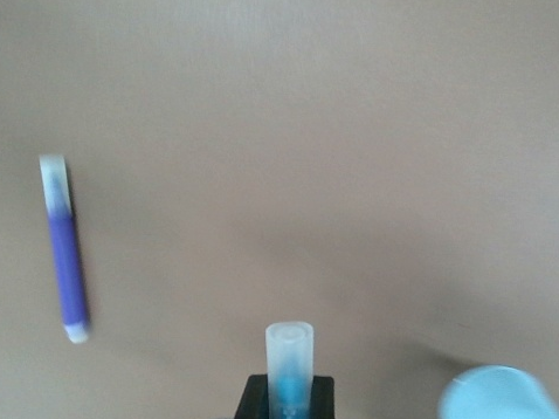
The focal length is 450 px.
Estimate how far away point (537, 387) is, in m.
0.34
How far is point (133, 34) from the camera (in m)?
0.29
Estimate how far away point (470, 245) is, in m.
0.33
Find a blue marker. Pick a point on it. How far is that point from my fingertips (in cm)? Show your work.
Where the fingertips would meet: pixel (293, 405), depth ~ 16.4 cm
Blue marker: pixel (52, 163), depth ~ 31.2 cm
Ahead = object depth - fingertip depth = 31.2 - 16.4 = 14.8 cm
Right of the fingertips ~ -17.7 cm
Down from the fingertips ~ -11.3 cm
Distance = sqrt(ahead**2 + right**2 + down**2) = sqrt(14.8**2 + (-17.7)**2 + (-11.3)**2) = 25.7 cm
